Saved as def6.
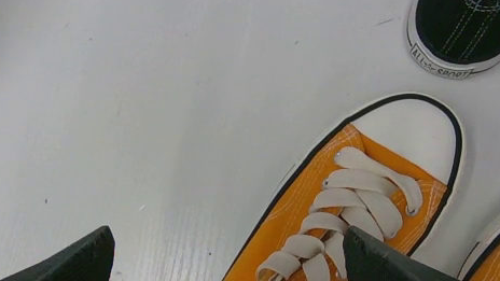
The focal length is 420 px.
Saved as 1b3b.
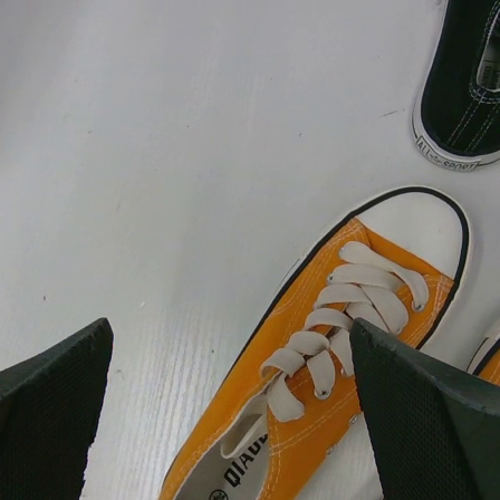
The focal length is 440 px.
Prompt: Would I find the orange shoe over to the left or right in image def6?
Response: right

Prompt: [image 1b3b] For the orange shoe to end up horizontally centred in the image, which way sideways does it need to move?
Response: left

